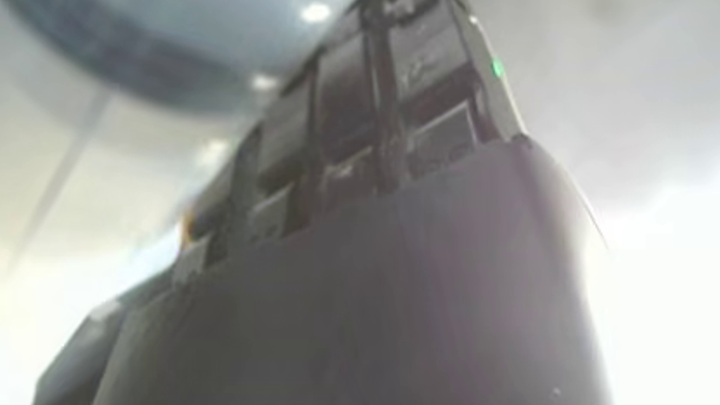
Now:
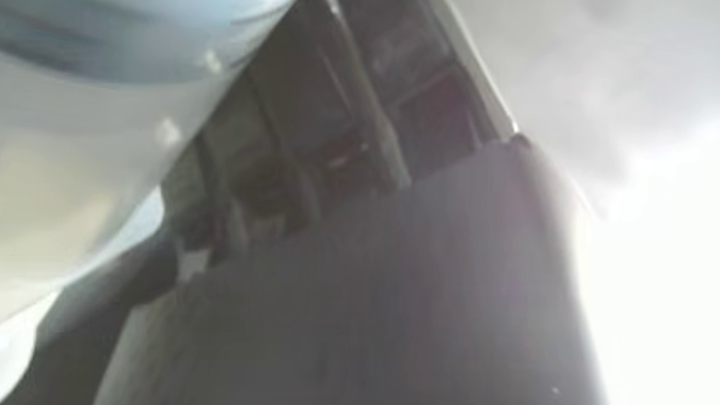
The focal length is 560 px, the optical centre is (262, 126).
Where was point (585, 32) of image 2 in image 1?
[544, 96]
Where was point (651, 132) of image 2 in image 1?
[610, 191]
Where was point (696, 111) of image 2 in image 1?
[650, 172]
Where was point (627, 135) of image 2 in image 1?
[588, 195]
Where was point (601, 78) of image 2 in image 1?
[560, 140]
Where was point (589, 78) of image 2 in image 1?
[549, 140]
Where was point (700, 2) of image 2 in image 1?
[646, 70]
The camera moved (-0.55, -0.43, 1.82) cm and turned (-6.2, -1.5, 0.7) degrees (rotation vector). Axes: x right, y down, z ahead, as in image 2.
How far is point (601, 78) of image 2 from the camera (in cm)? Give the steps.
In image 1: (560, 140)
Lens distortion: small
Without the rotation = (560, 140) rotated by (6.2, 1.5, -0.7) degrees = (580, 75)
Shift in x = 580 - 601 = -21 px
Pixels from centre = 580 - 262 = 318 px
Depth = (focal length * move right - pixels from centre * move ahead) / shift = (560 * (-0.55) - 318 * 1.82) / (-21) = (-308 - 578.76) / (-21) = -886.76 / (-21) = 42.2 cm
